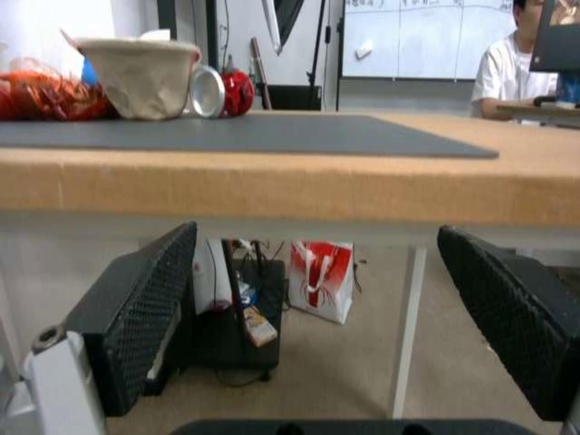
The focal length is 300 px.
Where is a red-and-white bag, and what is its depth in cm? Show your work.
Location: (321, 264)
Edges: (289, 279), (352, 284)
Span in pixels = sqrt((352 - 289)**2 + (284 - 279)**2) = 63 px
Actual span ~ 30.4 cm
Depth = focal length * actual span / span in pixels = 300 * 30.4 / 63 = 144.8 cm
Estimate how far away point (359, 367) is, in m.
1.170
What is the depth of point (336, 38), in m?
2.571
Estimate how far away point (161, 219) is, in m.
0.165
